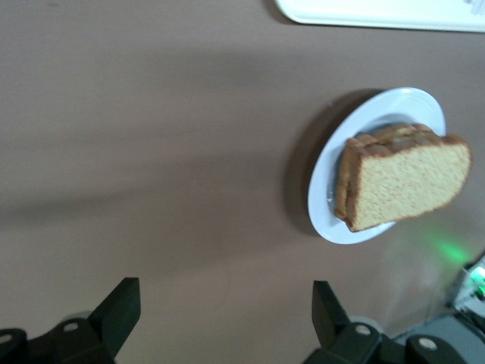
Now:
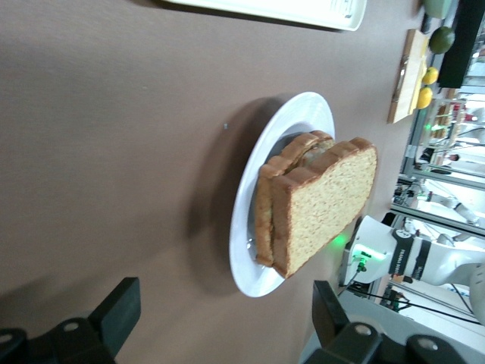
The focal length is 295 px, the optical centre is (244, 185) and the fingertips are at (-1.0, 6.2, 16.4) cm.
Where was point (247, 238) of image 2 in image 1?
[327, 191]
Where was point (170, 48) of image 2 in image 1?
[298, 49]
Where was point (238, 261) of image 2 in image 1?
[315, 205]
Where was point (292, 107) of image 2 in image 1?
[389, 98]
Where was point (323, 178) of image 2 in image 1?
[397, 157]
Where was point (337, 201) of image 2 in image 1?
[413, 183]
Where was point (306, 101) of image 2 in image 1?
[407, 96]
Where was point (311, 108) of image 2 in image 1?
[413, 102]
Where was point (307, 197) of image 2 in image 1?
[378, 168]
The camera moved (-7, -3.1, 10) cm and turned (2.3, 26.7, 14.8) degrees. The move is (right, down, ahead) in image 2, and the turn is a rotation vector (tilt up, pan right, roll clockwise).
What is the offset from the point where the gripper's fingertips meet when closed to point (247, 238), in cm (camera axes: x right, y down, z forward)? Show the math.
Match in image 1: (327, 191)
Lens distortion: small
Corrected for the turn = (327, 191) rotated by (-2.3, -26.7, -14.8) degrees = (189, 199)
Parallax in x = 189 - 247 = -58 px
Pixels from centre = 189 - 244 = -55 px
Depth = (focal length * move right - pixels from centre * move ahead) / parallax = (295 * (-7) - (-55) * 10) / (-58) = (-2065 - (-550)) / (-58) = -1515 / (-58) = 26.1 cm
Right of the camera = (x - centre x) * depth / focal length = (247 - 244) * 26.1 / 295 = 0.3 cm
Down from the camera = (y - centre y) * depth / focal length = (238 - 185) * 26.1 / 295 = 4.7 cm
Offset = (right, down, depth) - fingertips = (0.3, 4.7, 26.1) - (-1.0, 6.2, 16.4) = (1.3, -1.5, 9.7) cm
Between the fingers? no
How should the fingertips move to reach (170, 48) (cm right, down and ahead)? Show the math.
Match in image 1: (298, 49)
Lens distortion: small
Corrected for the turn = (298, 49) rotated by (-2.3, -26.7, -14.8) degrees = (122, 65)
Parallax in x = 122 - 170 = -48 px
Pixels from centre = 122 - 244 = -122 px
Depth = (focal length * move right - pixels from centre * move ahead) / parallax = (295 * (-7) - (-122) * 10) / (-48) = (-2065 - (-1220)) / (-48) = -845 / (-48) = 17.6 cm
Right of the camera = (x - centre x) * depth / focal length = (170 - 244) * 17.6 / 295 = -4.4 cm
Down from the camera = (y - centre y) * depth / focal length = (48 - 185) * 17.6 / 295 = -8.2 cm
Offset = (right, down, depth) - fingertips = (-4.4, -8.2, 17.6) - (-1.0, 6.2, 16.4) = (-3.4, -14.4, 1.2) cm
Between the fingers? no
